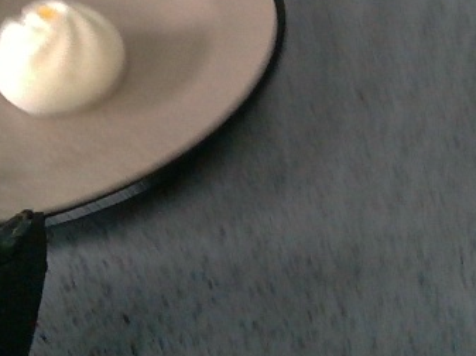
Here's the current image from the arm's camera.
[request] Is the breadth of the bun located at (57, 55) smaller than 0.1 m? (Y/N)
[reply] Y
